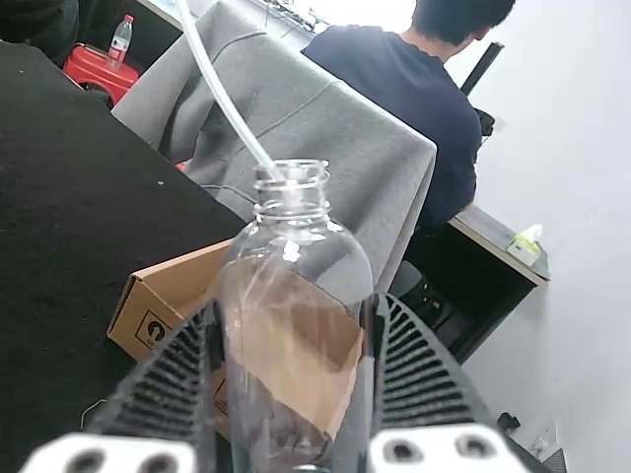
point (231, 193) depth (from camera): 68.2 cm
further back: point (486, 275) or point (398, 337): Point (486, 275)
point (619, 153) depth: 127.3 cm
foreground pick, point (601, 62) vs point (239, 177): Point (239, 177)
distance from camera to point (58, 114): 48.4 cm
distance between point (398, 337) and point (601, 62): 157.1 cm
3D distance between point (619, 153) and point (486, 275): 50.4 cm
